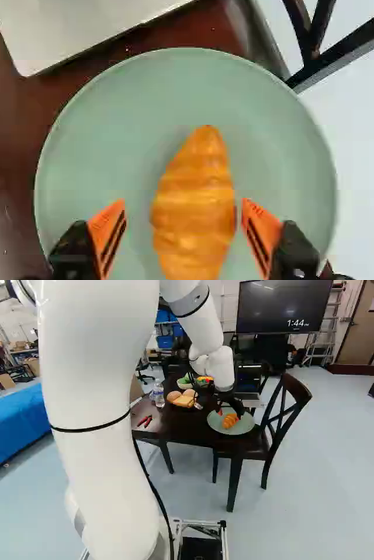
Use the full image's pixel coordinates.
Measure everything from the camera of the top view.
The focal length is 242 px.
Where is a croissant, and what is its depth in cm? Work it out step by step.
Location: (194, 213)
Endpoints: (150, 215), (236, 215)
Size in pixels = 236 − 150 = 86 px
Actual size ≈ 6.4 cm
Distance from the camera = focal length × actual size ÷ size in pixels = 242 × 6.4 ÷ 86 = 18.0 cm
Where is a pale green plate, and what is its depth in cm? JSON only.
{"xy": [84, 138], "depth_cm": 20.8}
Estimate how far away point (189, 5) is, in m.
0.222
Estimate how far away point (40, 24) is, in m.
0.210
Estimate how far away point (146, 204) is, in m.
0.212
